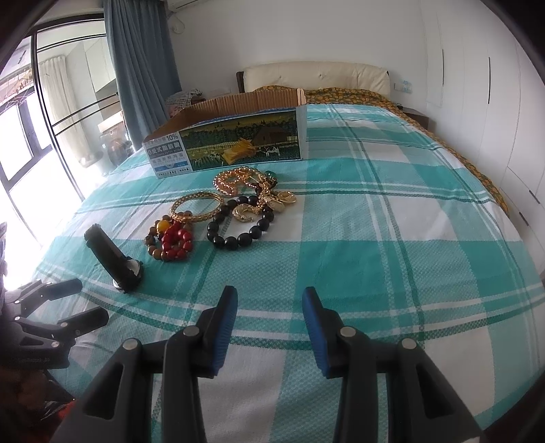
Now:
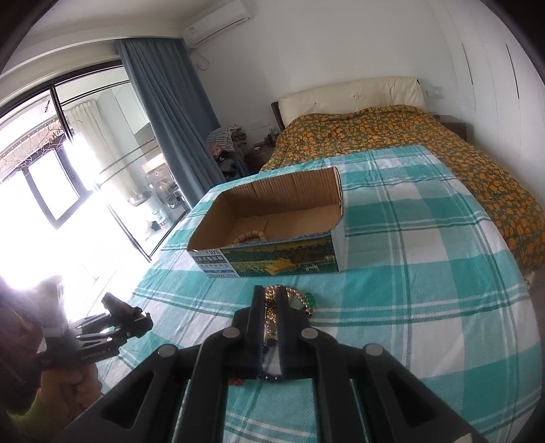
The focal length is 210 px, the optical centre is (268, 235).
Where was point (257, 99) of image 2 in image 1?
[223, 69]
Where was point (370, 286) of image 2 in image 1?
[335, 168]
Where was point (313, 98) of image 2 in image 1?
[279, 72]
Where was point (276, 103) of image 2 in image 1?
[241, 72]
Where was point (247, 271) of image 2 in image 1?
[203, 160]
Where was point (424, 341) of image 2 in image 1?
[405, 209]
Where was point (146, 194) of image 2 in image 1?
[97, 155]
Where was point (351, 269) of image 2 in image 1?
[312, 159]
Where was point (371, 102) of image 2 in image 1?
[336, 83]
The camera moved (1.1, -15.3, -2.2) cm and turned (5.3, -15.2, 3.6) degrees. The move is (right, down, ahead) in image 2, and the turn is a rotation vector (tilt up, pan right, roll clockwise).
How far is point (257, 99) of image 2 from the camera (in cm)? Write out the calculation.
Match in image 1: (223, 69)
Lens distortion: too large to triangulate
Estimated depth ≈ 214.1 cm
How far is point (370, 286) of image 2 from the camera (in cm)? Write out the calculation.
Match in image 1: (335, 168)
Lens distortion: too large to triangulate
Estimated depth ≈ 27.4 cm
